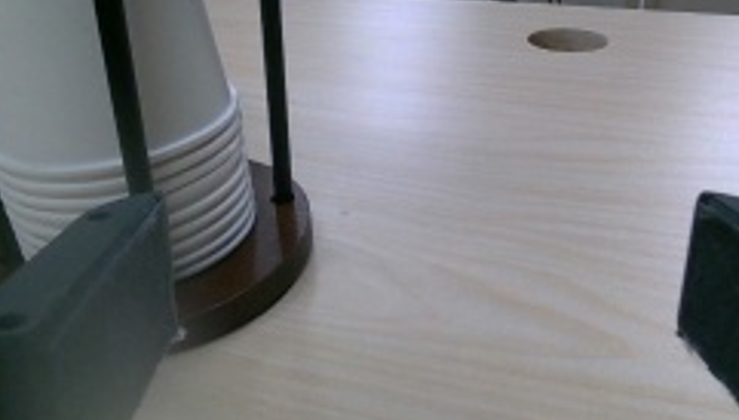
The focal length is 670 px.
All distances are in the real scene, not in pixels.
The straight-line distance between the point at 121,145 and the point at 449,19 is 0.346 m.
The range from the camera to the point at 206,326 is 0.192 m.
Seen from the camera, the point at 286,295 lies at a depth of 0.212 m.
